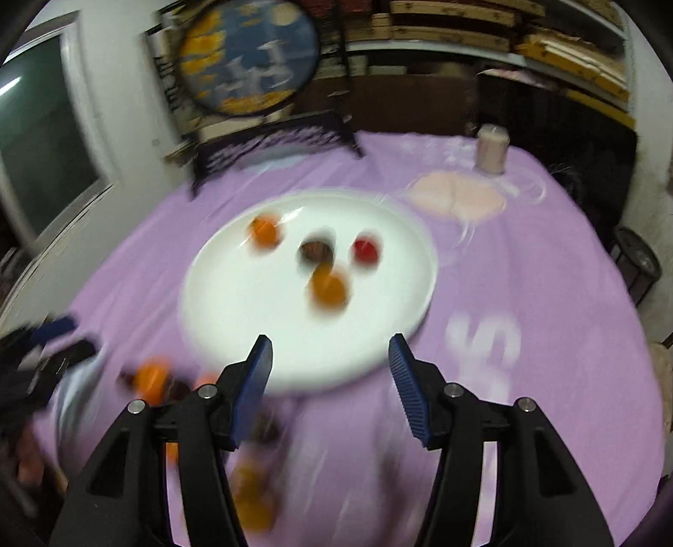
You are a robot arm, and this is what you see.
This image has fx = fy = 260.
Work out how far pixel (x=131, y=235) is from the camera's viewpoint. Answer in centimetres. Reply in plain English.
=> Estimated at 42.1 cm.
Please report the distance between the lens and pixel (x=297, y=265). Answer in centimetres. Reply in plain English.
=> Close to 28.5 cm.
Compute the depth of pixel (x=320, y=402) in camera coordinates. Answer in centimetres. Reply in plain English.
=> Around 18.4 cm.
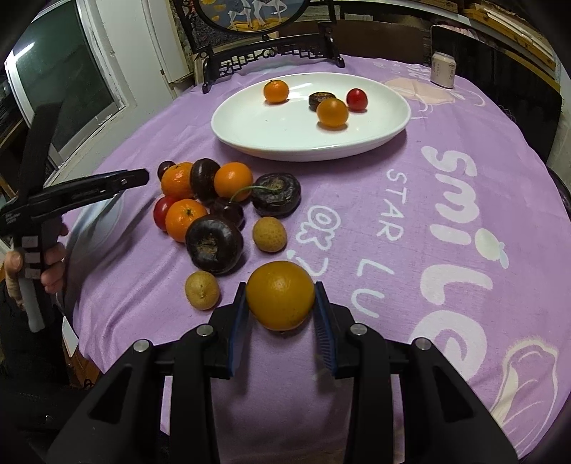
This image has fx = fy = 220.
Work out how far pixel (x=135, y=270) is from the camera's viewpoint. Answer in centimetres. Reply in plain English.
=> Estimated at 16.9 cm.
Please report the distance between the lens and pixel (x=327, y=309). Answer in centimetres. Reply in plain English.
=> Close to 9.2 cm.
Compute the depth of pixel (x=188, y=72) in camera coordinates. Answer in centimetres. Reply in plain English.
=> Around 117.6 cm.
